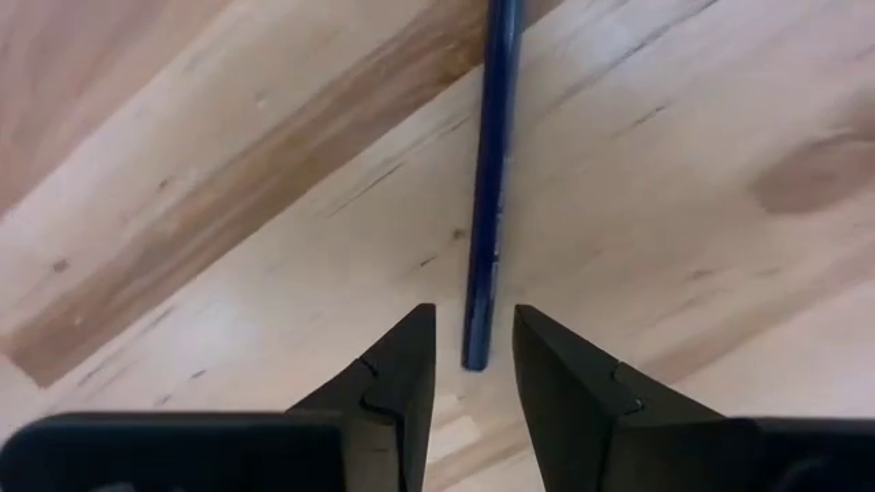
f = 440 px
How far away is the thin dark blue stick from the hand's fingertips? -> 57 millimeters
